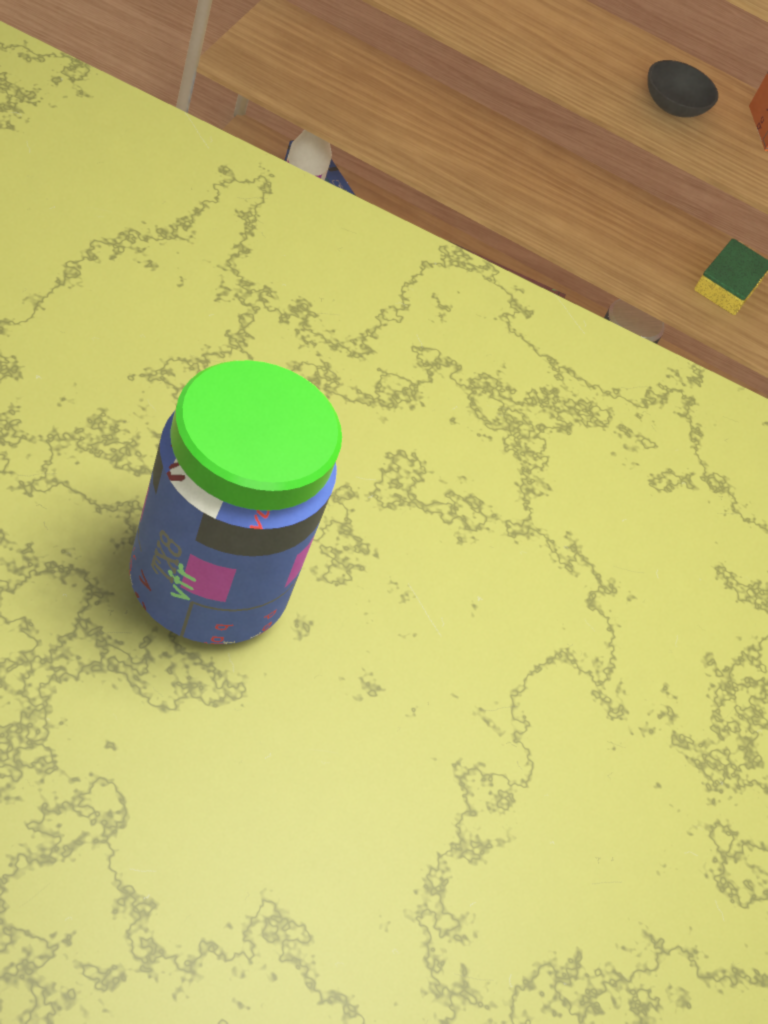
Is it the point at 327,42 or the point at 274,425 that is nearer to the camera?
the point at 274,425

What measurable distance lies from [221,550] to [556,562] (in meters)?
0.179

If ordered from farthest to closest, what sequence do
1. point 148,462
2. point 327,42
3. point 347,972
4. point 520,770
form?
point 327,42
point 148,462
point 520,770
point 347,972

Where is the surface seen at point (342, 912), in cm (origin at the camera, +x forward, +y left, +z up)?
(54.7, 1.4, -13.9)

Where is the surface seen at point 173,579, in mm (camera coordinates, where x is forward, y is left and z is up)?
(569, 76, -24)

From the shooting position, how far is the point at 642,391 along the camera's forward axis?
750 mm

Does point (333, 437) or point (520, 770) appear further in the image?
point (520, 770)

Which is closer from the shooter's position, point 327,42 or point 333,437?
point 333,437

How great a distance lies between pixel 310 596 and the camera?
625 millimetres

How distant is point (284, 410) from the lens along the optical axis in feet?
1.791

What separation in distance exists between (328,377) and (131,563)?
147mm

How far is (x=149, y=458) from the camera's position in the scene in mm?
645

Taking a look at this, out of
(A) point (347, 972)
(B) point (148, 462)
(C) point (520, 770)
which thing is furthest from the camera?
(B) point (148, 462)

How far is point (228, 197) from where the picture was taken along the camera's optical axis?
0.754 metres

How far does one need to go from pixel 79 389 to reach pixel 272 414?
145mm

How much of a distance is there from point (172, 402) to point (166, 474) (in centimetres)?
13.1

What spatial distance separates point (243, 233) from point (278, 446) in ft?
0.772

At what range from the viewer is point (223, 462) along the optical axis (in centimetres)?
52.4

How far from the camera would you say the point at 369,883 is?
55.6 centimetres

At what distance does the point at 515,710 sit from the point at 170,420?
7.06 inches

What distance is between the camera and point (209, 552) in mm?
549

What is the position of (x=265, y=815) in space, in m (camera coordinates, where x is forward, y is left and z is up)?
(0.562, 0.042, -0.108)

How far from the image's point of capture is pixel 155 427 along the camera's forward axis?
2.152ft
